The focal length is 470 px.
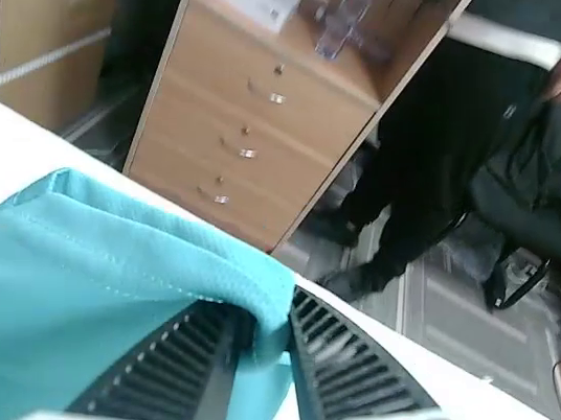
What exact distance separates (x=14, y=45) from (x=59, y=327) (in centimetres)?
137.1

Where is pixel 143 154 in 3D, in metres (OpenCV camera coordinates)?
(-0.438, -0.180, 1.535)

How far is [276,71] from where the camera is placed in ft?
4.157

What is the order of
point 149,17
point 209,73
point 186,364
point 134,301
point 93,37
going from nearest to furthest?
point 186,364
point 134,301
point 209,73
point 93,37
point 149,17

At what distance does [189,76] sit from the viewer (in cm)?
133.8

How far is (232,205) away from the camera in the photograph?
156.8 centimetres

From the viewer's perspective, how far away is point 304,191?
4.838 ft

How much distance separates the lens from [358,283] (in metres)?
1.592

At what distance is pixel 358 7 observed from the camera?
128.3cm

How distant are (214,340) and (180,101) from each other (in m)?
1.358

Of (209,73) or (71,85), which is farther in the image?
(71,85)

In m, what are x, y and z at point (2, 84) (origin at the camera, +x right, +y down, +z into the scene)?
(-0.736, -0.334, 1.281)

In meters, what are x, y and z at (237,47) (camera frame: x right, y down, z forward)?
(-0.114, -0.427, 1.257)

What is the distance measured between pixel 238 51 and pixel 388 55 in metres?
0.425

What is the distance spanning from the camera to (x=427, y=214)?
140.6 centimetres

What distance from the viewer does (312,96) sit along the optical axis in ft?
4.204

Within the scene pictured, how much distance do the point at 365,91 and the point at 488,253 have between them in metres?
1.295

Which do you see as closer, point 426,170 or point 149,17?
point 426,170

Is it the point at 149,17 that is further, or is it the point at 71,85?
the point at 149,17

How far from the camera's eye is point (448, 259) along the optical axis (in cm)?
201.3

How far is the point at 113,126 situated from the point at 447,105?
4.113 ft

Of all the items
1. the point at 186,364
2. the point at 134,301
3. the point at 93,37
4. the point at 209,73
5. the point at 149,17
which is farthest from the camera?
the point at 149,17

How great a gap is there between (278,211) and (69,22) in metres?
0.852
